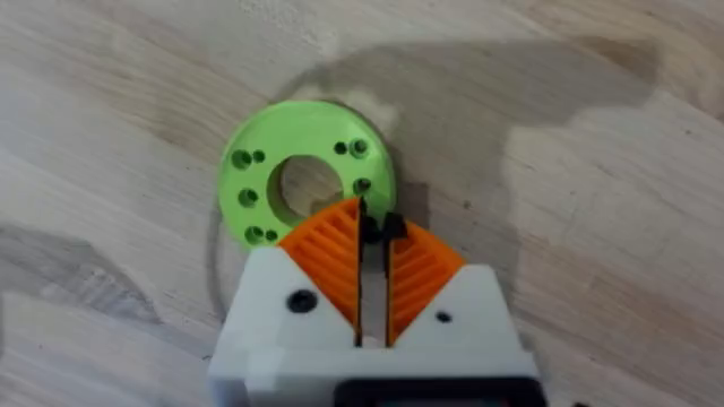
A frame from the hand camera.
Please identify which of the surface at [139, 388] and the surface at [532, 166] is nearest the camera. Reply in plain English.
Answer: Of the surface at [139, 388] and the surface at [532, 166], the camera is closer to the surface at [532, 166].
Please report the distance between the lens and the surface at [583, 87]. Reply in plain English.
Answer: The estimated depth of the surface at [583, 87] from the camera is 202 mm.
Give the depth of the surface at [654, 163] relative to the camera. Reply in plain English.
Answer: Looking through the camera, the surface at [654, 163] is about 208 mm away.
